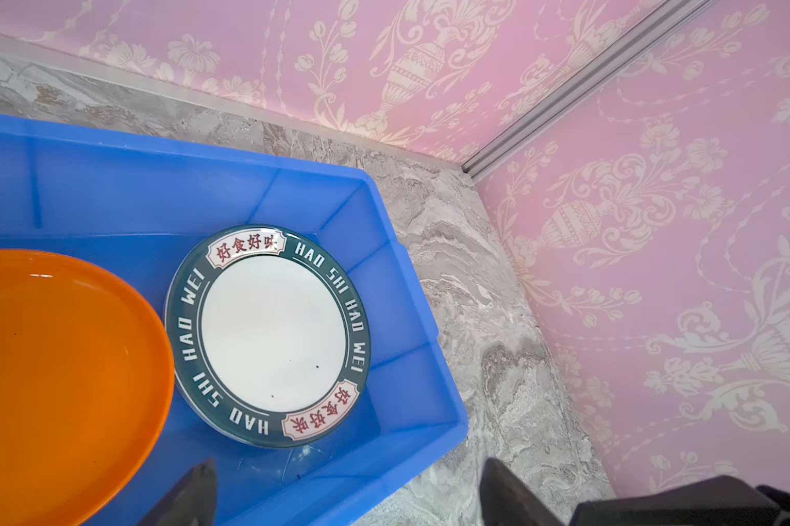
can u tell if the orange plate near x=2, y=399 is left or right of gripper left
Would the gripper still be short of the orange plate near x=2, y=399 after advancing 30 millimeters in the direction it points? yes
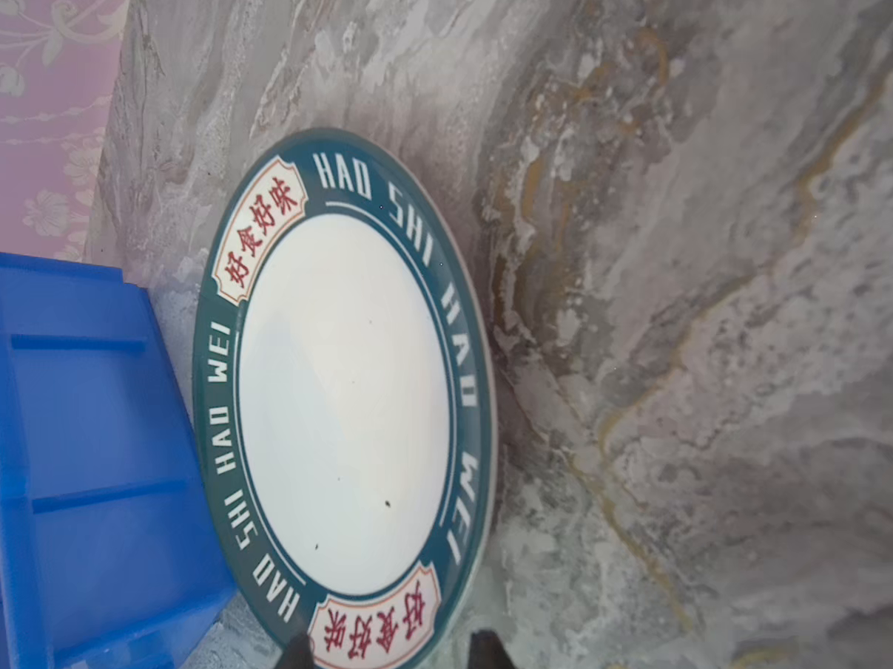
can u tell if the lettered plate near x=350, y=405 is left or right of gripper left
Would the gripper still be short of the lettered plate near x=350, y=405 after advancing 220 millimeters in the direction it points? no
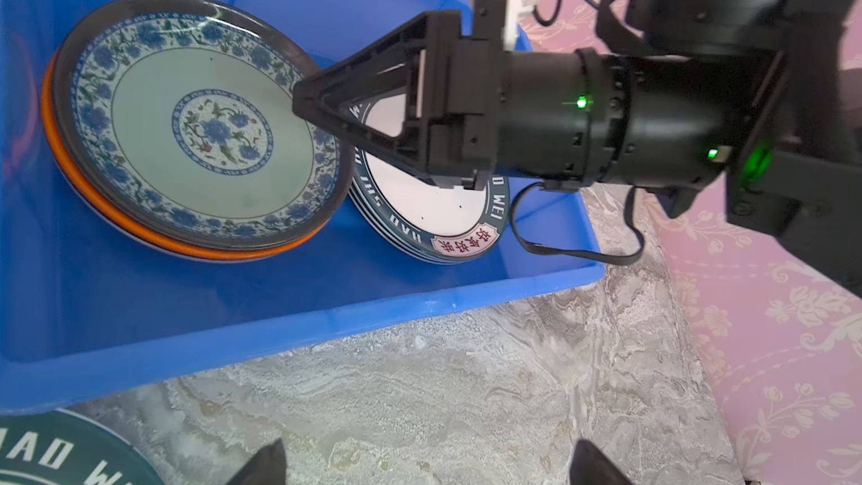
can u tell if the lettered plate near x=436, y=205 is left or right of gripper right
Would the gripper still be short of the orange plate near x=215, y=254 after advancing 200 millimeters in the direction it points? no
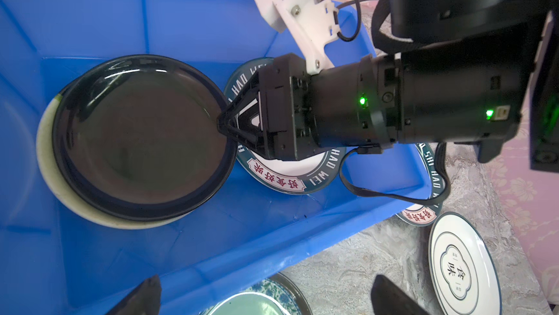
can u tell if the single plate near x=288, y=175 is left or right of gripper right
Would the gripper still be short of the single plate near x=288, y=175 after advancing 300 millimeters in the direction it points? no
